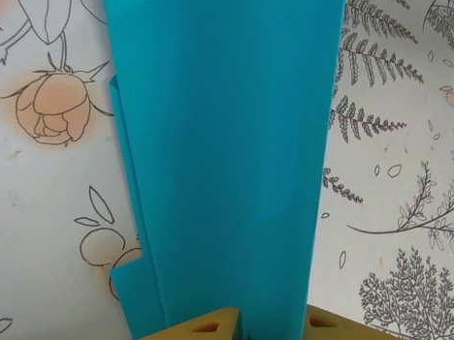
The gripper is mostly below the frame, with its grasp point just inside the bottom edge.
<question>alignment move for the paper plane at pixel (232, 143)?
A) 8 millimetres left, 41 millimetres down
B) 8 millimetres left, 41 millimetres up</question>
<answer>B</answer>
<question>How far must the jaws travel forward to reach the level of the paper plane at pixel (232, 143) in millimetres?</question>
<answer>17 millimetres.</answer>
